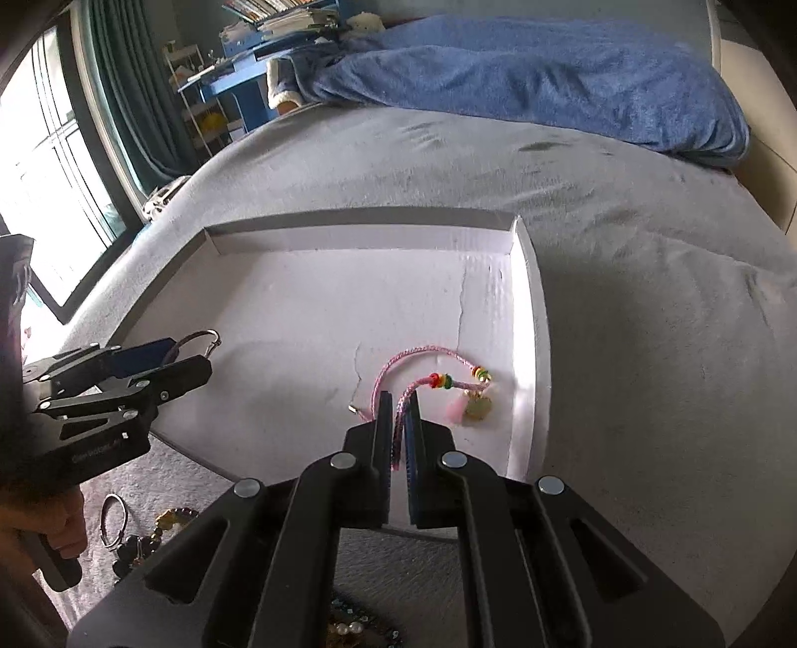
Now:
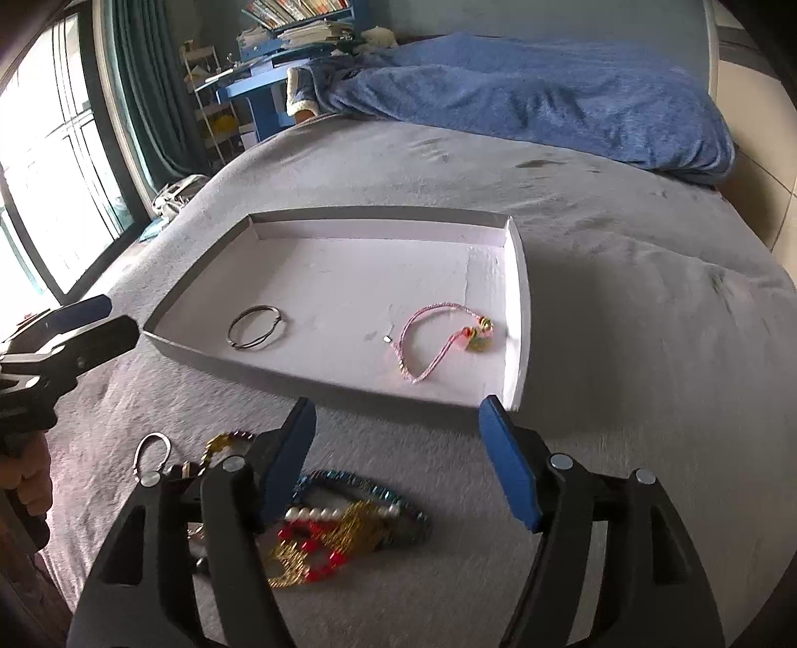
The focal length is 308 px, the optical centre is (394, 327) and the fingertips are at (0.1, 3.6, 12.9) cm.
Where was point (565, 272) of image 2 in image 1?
[587, 284]
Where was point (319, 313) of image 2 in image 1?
[274, 355]
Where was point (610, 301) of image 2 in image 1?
[644, 323]
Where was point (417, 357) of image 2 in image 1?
[389, 431]
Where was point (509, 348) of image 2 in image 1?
[519, 406]
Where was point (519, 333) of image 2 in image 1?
[532, 383]
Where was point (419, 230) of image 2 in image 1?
[402, 235]
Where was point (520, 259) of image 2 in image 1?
[533, 274]
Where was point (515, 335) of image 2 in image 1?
[527, 385]
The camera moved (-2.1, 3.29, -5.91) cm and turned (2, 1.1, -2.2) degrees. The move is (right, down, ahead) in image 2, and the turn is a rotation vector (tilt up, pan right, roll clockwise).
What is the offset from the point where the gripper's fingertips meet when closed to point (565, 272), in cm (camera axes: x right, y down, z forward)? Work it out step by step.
Same point in image 1: (587, 284)
Lens distortion: too large to triangulate
Estimated depth: about 25.0 cm
Right of the camera: about 15.8 cm
Down from the camera: about -5.1 cm
Offset = (right, down, depth) - fingertips = (15.8, -5.1, 25.0) - (0.1, 3.6, 12.9) = (15.7, -8.7, 12.1) cm
Between the fingers? no
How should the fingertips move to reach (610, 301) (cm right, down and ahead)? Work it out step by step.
Same point in image 1: (644, 323)
Lens distortion: too large to triangulate
Estimated depth: about 22.0 cm
Right of the camera: about 18.9 cm
Down from the camera: about -2.2 cm
Offset = (right, down, depth) - fingertips = (18.9, -2.2, 22.0) - (0.1, 3.6, 12.9) = (18.8, -5.8, 9.1) cm
Between the fingers? no
